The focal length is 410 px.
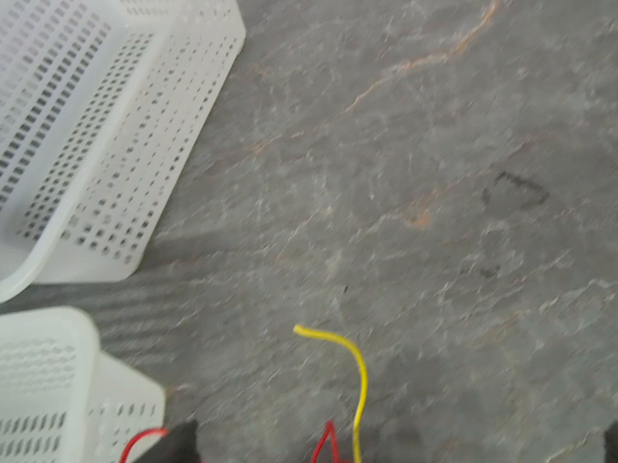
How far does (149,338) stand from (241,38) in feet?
0.965

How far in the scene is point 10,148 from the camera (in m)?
0.512

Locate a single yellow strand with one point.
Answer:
(363, 380)

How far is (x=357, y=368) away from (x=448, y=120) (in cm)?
20.1

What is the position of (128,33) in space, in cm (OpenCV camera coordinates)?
(-21.4, -23.1, 56.3)

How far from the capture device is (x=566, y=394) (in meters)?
0.231

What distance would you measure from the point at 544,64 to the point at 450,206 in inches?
5.62

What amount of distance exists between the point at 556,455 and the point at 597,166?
0.610 feet

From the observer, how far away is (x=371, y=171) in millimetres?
348

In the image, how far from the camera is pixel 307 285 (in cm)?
33.9

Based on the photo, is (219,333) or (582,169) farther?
(219,333)

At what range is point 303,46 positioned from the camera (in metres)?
0.437

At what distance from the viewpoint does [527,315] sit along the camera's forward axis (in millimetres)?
256

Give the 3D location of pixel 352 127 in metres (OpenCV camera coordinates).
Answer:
(0.042, -0.090, 0.374)

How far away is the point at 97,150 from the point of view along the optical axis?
32.9 cm

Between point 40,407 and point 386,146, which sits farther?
point 40,407

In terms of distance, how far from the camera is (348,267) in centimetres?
32.8

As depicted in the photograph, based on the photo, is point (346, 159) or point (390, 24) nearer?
point (346, 159)
